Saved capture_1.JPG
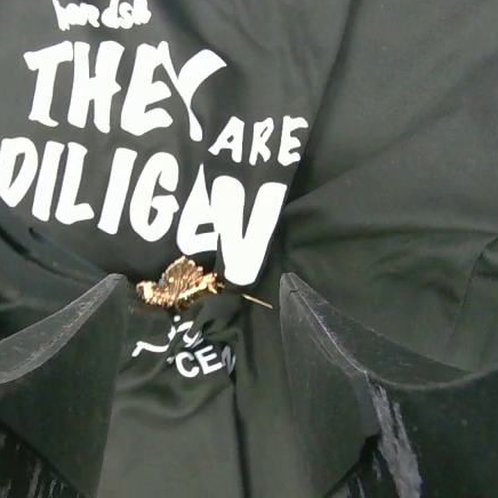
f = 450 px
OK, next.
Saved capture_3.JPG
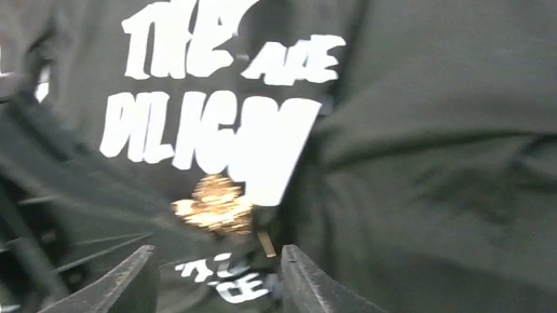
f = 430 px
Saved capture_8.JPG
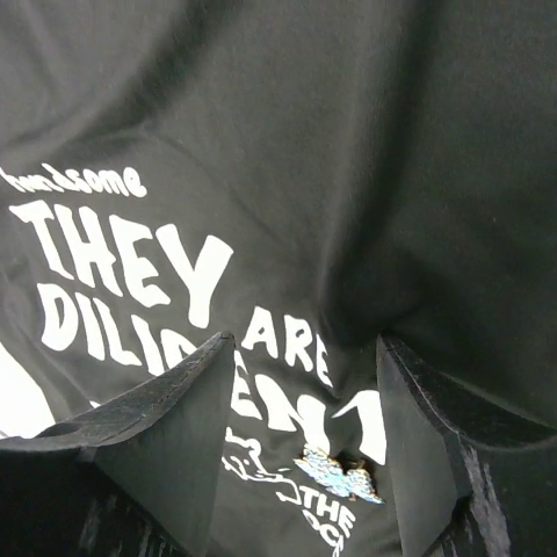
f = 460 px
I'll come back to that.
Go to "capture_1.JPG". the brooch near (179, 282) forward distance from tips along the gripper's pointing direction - 0.033 m
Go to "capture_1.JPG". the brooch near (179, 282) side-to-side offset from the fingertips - 0.012 m to the left
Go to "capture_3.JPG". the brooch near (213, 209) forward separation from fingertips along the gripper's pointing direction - 0.041 m
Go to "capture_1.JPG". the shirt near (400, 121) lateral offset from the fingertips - 0.080 m to the right
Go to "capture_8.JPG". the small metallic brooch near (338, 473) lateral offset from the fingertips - 0.012 m to the right
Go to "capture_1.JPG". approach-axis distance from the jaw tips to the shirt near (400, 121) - 0.068 m
